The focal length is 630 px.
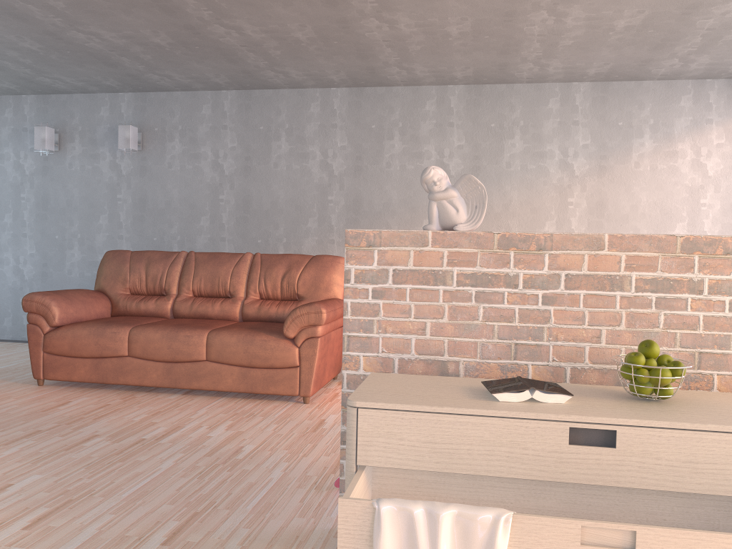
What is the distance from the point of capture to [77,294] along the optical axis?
4.73m

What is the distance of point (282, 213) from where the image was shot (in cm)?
586

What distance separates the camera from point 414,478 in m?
1.70

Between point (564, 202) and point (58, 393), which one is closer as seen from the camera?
point (58, 393)

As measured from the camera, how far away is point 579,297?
1.91 meters

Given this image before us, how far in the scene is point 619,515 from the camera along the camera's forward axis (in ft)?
5.28

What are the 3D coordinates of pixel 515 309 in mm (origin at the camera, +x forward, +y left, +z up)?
(1948, -460, -107)

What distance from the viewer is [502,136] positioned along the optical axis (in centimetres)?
549

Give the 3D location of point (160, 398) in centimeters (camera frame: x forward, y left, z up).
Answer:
(414, 134, -81)

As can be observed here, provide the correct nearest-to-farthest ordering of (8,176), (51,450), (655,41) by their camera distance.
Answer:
(51,450), (655,41), (8,176)

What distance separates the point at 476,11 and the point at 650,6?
1012mm

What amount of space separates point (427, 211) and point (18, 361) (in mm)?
3710

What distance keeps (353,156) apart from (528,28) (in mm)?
2049

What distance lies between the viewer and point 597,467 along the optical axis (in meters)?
1.48

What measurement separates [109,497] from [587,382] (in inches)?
73.0

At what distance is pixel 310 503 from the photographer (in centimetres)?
247

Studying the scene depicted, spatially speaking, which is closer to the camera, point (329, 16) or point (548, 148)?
point (329, 16)

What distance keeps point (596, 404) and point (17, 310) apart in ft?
20.6

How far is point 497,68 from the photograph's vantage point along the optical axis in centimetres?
502

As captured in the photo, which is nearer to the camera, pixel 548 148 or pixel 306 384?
pixel 306 384

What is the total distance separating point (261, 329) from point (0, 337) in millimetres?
3734

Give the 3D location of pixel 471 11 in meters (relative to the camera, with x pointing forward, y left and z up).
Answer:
(3.86, -0.64, 1.60)

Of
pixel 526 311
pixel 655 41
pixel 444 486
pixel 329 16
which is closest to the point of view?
pixel 444 486
